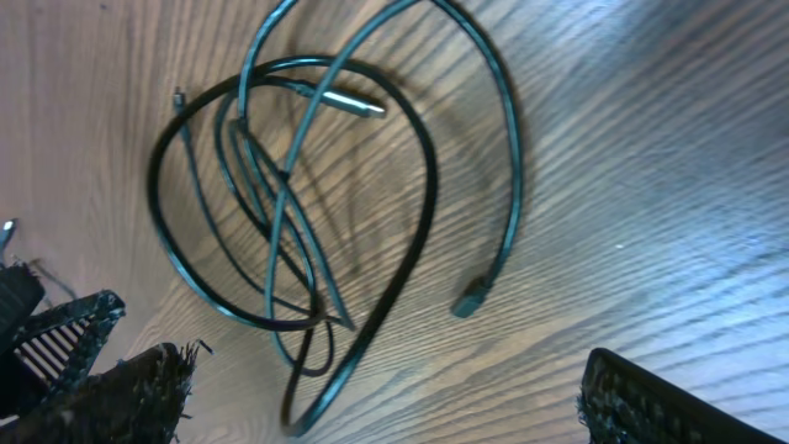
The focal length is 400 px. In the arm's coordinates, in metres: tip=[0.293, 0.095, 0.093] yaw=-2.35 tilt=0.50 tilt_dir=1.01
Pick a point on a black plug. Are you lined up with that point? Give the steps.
Black plug: at (470, 301)
Going straight down, the gripper lands at: (505, 194)
Gap right in the picture ~ -0.007 m
Gap up in the picture ~ -0.054 m
Picture right, in the arm's axes = (cos(yaw), sin(yaw)) = (cos(-2.35), sin(-2.35)) = (-0.703, -0.711)
Picture up, in the arm's axes = (-sin(yaw), cos(yaw)) = (0.711, -0.703)
Move = gap right * picture right + gap up * picture up = -0.007 * (-0.703, -0.711) + (-0.054) * (0.711, -0.703) = (-0.033, 0.043) m
New position = tip + move = (0.293, 0.095) + (-0.033, 0.043) = (0.260, 0.138) m
Distance to move = sqrt((-0.033)**2 + 0.043**2) = 0.054 m
Lined up (within 0.02 m)? 0.054 >= 0.02, so no
